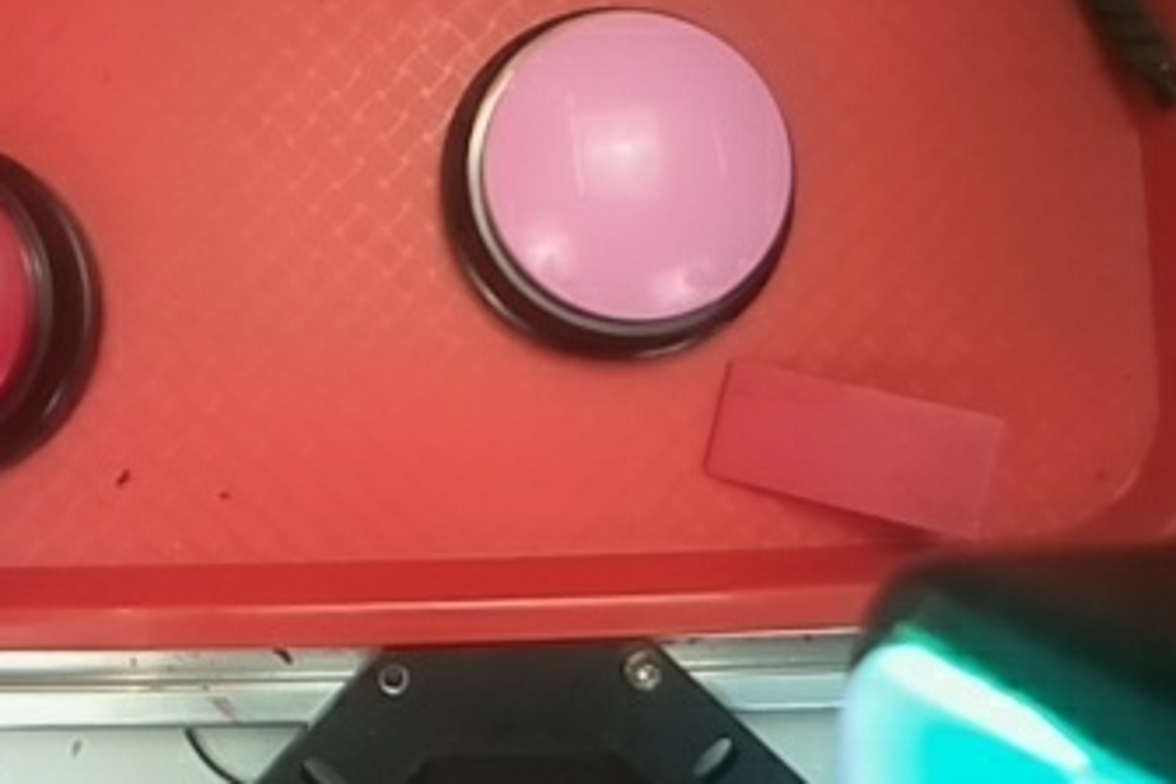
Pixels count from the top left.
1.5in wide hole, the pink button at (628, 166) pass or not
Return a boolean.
False
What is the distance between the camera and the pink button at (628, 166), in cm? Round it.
Roughly 27cm.
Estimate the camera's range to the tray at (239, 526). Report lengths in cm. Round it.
Roughly 29cm.
